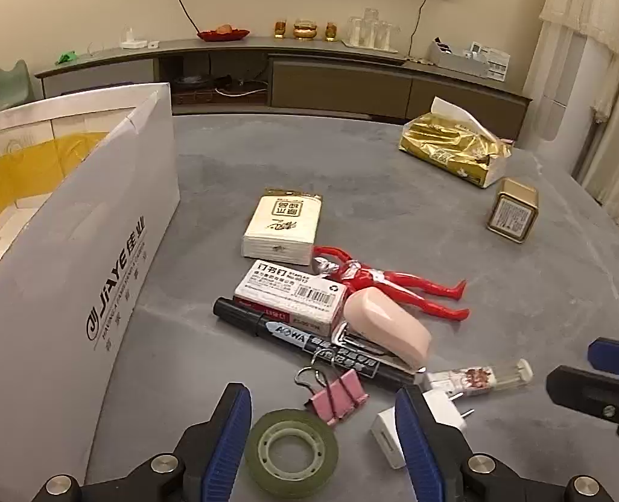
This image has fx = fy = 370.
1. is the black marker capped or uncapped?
capped
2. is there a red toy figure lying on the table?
Yes, a red and silver figure is lying on the table.
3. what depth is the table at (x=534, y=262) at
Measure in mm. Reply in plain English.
Along the camera's viewing axis, the table at (x=534, y=262) is 324 millimetres out.
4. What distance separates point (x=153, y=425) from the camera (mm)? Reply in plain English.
Point (x=153, y=425) appears at a camera distance of 177 millimetres.
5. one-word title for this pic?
Clutter
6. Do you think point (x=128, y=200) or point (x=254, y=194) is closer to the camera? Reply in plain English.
Point (x=128, y=200) and point (x=254, y=194) differ in depth, and the closer of them is point (x=128, y=200).
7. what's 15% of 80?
it's 12
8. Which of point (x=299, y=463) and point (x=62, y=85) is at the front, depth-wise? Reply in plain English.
Point (x=299, y=463) and point (x=62, y=85) differ in depth, and the closer of them is point (x=299, y=463).
